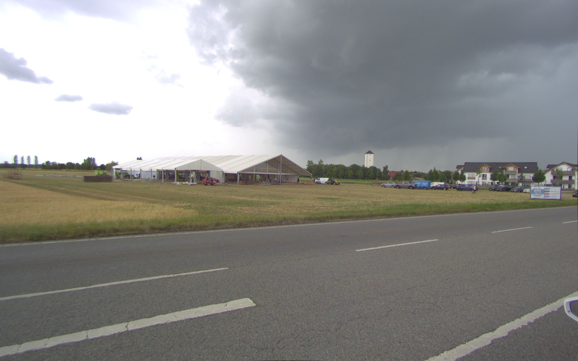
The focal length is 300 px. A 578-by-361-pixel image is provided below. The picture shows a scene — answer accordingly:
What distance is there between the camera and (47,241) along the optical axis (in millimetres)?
6749

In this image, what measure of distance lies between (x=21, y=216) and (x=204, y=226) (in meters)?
7.51

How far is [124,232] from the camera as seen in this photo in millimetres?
8058

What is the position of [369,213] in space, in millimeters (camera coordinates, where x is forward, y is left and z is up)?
(13235, -3508, -1336)

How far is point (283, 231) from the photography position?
28.7 ft

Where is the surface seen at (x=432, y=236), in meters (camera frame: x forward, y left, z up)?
(8.34, -3.96, -1.45)

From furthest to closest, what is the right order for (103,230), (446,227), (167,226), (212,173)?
(212,173) → (446,227) → (167,226) → (103,230)

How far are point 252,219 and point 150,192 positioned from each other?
26.2 metres

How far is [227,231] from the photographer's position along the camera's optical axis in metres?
8.66

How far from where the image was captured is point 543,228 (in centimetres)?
1013

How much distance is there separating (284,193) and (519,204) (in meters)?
24.3

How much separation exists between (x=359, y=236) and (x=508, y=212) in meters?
12.2

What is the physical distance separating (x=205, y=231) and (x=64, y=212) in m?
7.76

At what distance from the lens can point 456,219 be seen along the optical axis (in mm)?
12070

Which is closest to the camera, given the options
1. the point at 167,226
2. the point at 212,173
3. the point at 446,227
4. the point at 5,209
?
the point at 167,226

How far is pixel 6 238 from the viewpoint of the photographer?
6.90 metres

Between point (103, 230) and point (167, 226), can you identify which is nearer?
point (103, 230)

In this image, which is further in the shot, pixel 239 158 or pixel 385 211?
pixel 239 158

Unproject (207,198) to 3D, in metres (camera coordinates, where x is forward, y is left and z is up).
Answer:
(27.17, 7.66, -1.42)

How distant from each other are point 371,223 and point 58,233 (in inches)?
366

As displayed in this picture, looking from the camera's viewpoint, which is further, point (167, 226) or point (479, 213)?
point (479, 213)

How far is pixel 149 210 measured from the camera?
13.4m

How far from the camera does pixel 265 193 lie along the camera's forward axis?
38219 millimetres
